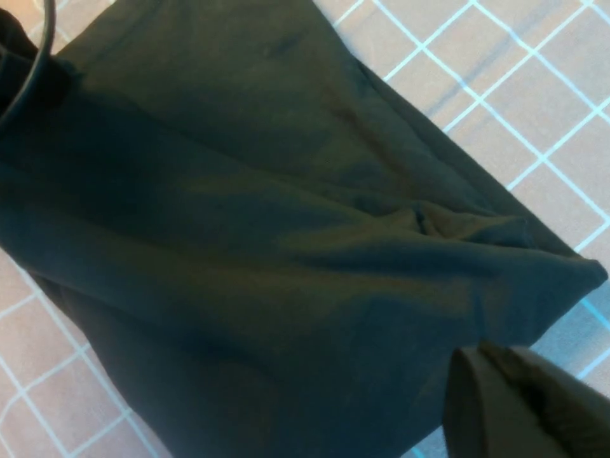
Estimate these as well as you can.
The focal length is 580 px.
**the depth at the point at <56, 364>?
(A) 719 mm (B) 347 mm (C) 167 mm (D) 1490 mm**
B

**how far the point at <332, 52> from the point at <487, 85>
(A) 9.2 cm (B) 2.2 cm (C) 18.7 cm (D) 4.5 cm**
A

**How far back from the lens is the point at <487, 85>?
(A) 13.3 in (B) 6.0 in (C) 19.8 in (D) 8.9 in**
A

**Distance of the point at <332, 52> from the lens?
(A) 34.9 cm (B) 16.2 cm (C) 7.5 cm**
A

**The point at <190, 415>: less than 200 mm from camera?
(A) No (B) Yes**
A

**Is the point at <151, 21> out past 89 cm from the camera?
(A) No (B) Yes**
A

